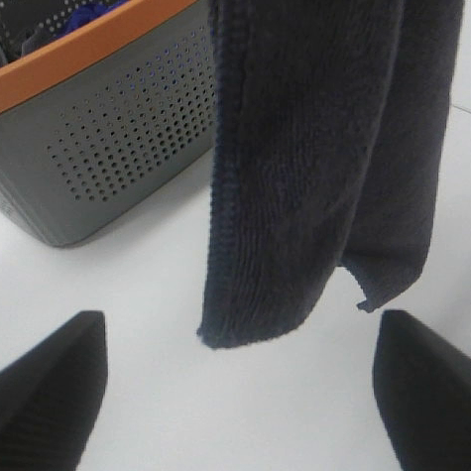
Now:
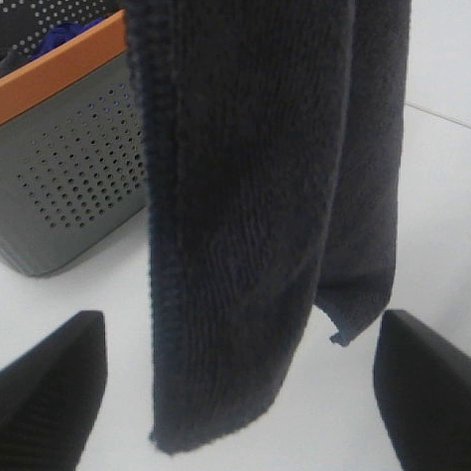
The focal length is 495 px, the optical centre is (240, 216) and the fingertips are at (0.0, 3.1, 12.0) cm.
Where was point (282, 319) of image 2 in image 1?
[317, 249]
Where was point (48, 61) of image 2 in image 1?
[85, 34]
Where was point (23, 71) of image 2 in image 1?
[60, 43]
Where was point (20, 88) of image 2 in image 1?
[55, 60]
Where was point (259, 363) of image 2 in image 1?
[295, 281]
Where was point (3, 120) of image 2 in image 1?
[36, 92]
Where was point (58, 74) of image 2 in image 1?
[89, 49]
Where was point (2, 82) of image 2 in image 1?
[38, 54]
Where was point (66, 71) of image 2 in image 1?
[98, 46]
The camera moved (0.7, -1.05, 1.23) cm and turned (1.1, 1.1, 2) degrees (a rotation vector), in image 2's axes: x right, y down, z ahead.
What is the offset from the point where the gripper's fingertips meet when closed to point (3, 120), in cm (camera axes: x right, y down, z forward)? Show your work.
In image 1: (36, 92)
Lens distortion: small
With the camera's turn undone = (36, 92) rotated by (-1.1, -1.1, -2) degrees = (22, 108)
Parallax in x = 22 - 3 = 19 px
Pixels from centre = 22 - 240 = -218 px
Depth = (focal length × move right - pixels from centre × move ahead) / parallax = (495 × 0.7 - (-218) × 1.23) / 19 = (346.5 - (-268.14)) / 19 = 614.64 / 19 = 32.3 cm
Right of the camera ≈ -15.3 cm
Down from the camera ≈ -6.2 cm
From the fingertips = (right, down, depth) - fingertips = (-15.3, -6.2, 32.3) - (0.0, 3.1, 12.0) = (-15.3, -9.3, 20.3) cm
Between the fingers? no
